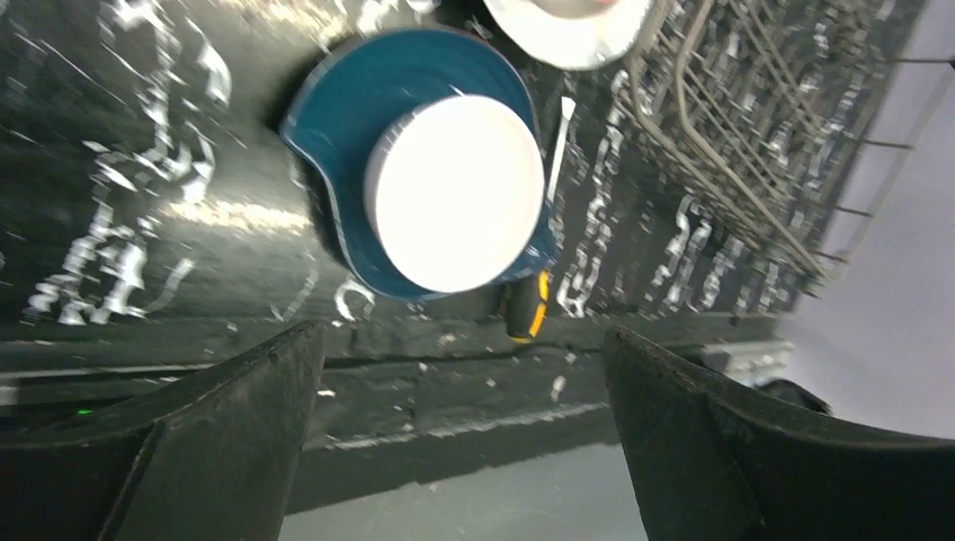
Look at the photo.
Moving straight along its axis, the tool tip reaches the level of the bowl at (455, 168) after 0.132 meters.
